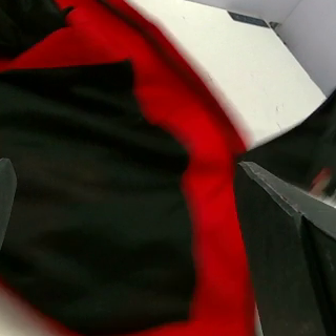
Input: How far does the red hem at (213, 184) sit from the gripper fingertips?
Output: Around 229 mm, I'd say.
